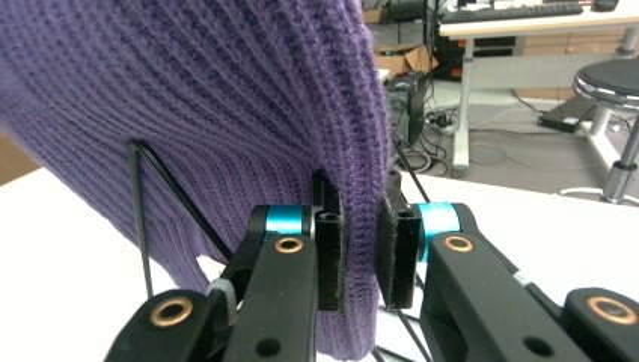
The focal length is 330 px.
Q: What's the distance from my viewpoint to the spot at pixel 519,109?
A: 79.6 in.
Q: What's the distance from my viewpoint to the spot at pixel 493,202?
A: 14.0 in.
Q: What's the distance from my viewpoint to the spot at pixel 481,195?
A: 14.6 in.
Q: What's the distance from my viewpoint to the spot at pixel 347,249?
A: 3.5 in.
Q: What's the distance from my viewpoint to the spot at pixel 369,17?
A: 110.1 in.
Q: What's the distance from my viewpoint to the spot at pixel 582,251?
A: 10.5 in.
